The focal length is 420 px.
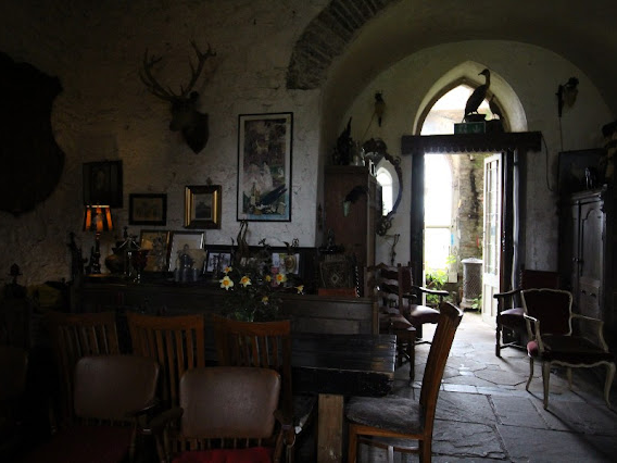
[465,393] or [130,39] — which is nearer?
[465,393]

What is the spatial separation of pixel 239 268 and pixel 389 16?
392cm

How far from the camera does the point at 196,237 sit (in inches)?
200

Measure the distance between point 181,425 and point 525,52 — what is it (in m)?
6.43

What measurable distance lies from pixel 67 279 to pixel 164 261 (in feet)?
4.48

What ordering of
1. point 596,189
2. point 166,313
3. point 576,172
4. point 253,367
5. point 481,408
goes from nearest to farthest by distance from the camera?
point 253,367, point 166,313, point 481,408, point 596,189, point 576,172

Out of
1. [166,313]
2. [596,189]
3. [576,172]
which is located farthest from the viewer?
[576,172]

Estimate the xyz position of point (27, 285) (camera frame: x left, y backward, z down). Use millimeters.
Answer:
(3242, -4844, 621)

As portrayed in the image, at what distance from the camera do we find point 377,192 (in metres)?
6.07

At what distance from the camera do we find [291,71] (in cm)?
484

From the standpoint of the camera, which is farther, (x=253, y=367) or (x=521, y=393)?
(x=521, y=393)

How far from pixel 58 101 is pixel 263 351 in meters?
4.73

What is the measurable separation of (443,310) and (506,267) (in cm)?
419

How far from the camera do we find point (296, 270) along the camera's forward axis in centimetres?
472

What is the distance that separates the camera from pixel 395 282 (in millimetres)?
5729

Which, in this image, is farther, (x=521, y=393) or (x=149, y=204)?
(x=149, y=204)

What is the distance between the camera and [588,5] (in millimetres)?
4707

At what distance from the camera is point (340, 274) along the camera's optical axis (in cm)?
477

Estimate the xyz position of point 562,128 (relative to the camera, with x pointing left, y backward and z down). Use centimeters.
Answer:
(-354, -585, -143)

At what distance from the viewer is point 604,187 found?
177 inches

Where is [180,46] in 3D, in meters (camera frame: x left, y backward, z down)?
(1.57, -5.17, -2.28)

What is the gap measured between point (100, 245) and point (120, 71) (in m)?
2.27

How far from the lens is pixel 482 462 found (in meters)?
2.78
